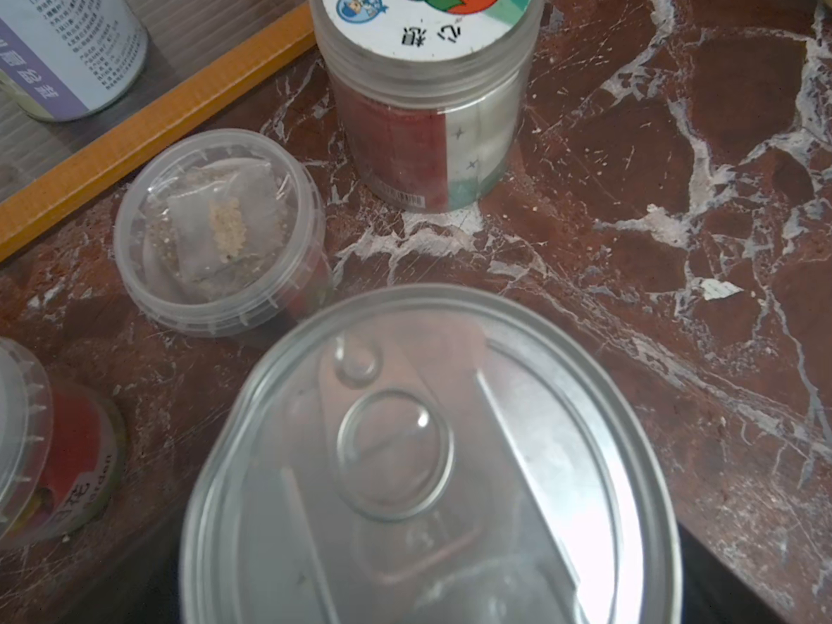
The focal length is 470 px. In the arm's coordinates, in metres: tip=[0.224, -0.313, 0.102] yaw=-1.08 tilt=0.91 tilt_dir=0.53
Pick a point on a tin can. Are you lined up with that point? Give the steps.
Tin can: at (429, 498)
Where the gripper would land if lowered vertically: (414, 526)
Gap right in the image ≈ 0.003 m
Gap up in the image ≈ 0.005 m
Image right, in the arm's axes = (cos(yaw), sin(yaw)) = (cos(-1.08), sin(-1.08)) = (0.471, -0.882)
Image up, in the arm's axes = (-sin(yaw), cos(yaw)) = (0.882, 0.471)
Move = gap right × image right + gap up × image up = 0.003 × (0.471, -0.882) + 0.005 × (0.882, 0.471) = (0.006, 0.000) m
Goal = tip + move = (0.224, -0.313) + (0.006, 0.000) = (0.230, -0.313) m
Distance to move = √(0.006² + 0.000²) = 0.006 m
Lined up (within 0.02 m)? 0.006 < 0.02, so yes
